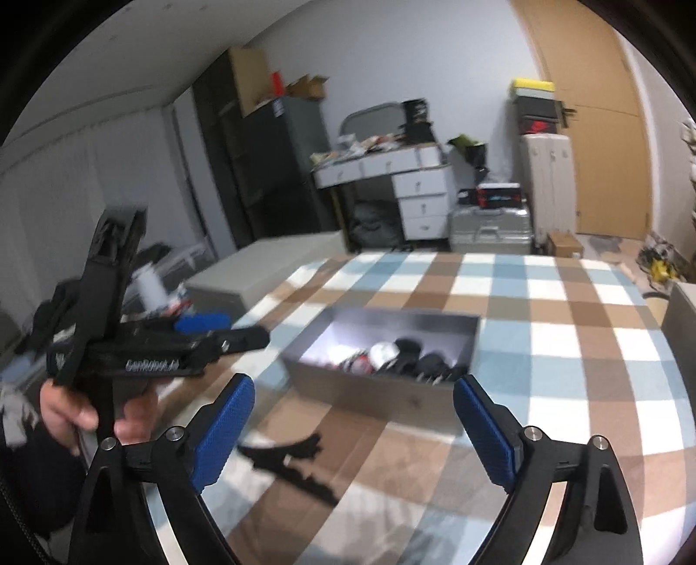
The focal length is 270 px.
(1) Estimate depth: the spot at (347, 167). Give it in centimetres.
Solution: 170.4 centimetres
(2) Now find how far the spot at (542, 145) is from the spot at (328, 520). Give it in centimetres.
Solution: 168.9 centimetres
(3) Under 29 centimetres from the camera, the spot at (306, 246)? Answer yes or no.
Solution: no
